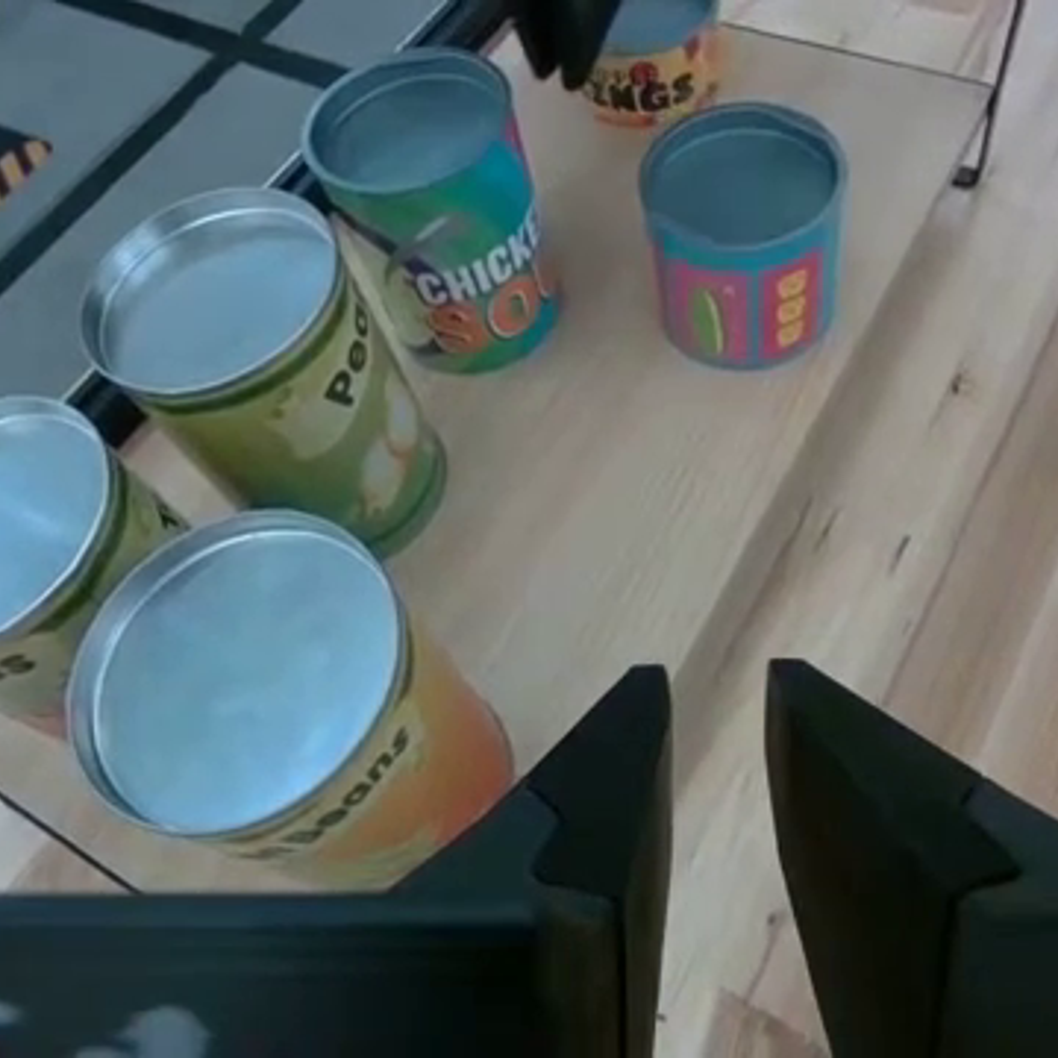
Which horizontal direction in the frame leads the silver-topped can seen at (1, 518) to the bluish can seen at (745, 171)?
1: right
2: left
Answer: 1
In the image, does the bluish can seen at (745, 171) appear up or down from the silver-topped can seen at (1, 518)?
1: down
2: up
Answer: 2
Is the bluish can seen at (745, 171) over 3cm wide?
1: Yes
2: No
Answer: 1
